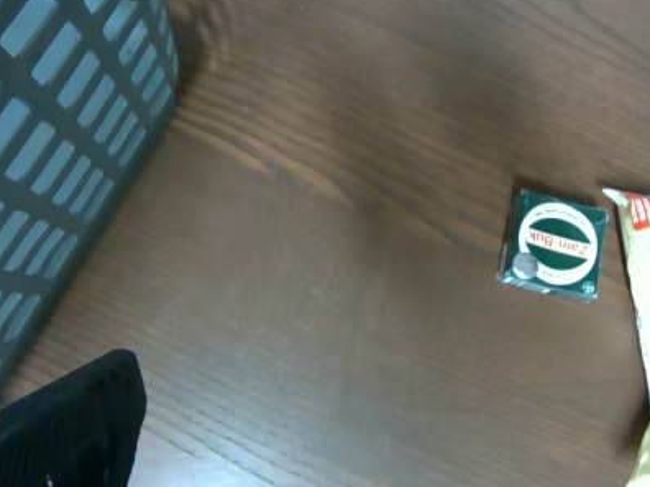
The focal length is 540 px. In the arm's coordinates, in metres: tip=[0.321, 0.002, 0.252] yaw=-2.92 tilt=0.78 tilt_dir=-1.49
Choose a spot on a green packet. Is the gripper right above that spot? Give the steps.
Green packet: at (553, 230)
Going straight down, the gripper lands at: (335, 369)
Gap right in the image ≈ 0.141 m
Gap up in the image ≈ 0.091 m
Image right, in the arm's axes = (cos(yaw), sin(yaw)) = (cos(-2.92), sin(-2.92)) = (-0.976, -0.220)
Image up, in the arm's axes = (-sin(yaw), cos(yaw)) = (0.220, -0.976)
Move = gap right · image right + gap up · image up = 0.141 · (-0.976, -0.220) + 0.091 · (0.220, -0.976) = (-0.118, -0.120) m
Goal = tip + move = (0.321, 0.002) + (-0.118, -0.120) = (0.203, -0.118) m
Length of the move = √((-0.118)² + (-0.120)²) = 0.168 m
Lined up (within 0.02 m)? 0.168 ≥ 0.02, so no
